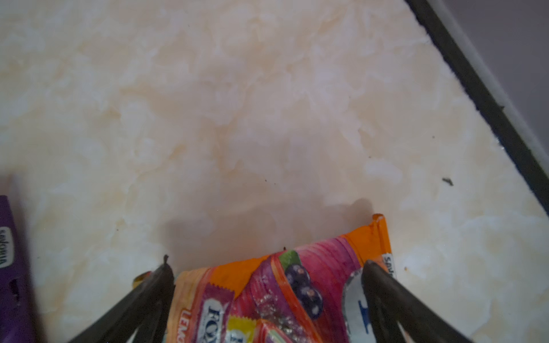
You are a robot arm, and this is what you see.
Is the orange fruit pouch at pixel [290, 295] less than 1.3 inches away from the gripper tips or not? Return a boolean.
Answer: True
